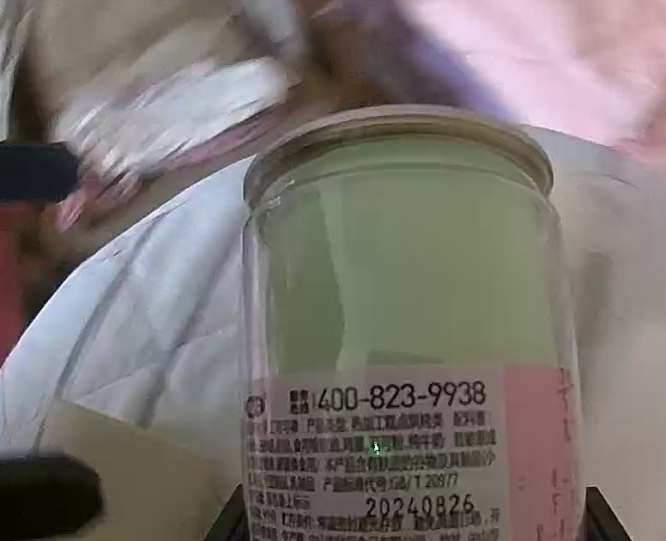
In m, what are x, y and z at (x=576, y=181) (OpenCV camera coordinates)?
(0.142, -0.057, 0.289)

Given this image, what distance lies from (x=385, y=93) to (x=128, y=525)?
1.32 metres

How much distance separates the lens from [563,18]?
0.65 m

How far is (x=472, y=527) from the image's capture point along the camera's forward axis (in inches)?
2.30

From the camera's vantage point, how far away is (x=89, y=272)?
29.9cm

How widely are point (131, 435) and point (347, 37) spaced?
126.6cm

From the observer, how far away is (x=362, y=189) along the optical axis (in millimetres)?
74

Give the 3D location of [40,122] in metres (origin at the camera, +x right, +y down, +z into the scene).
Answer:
(-0.495, -0.265, 0.772)

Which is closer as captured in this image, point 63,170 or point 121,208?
point 63,170

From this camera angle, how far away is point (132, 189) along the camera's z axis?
0.72 m

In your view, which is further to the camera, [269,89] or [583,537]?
[269,89]

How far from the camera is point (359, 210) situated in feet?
0.24

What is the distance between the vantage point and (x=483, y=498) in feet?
0.20

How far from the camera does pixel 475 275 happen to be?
6.9cm

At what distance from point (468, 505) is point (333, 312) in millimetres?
30

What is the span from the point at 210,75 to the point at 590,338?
0.72 m

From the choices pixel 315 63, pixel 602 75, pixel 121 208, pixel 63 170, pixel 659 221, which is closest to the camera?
pixel 63 170
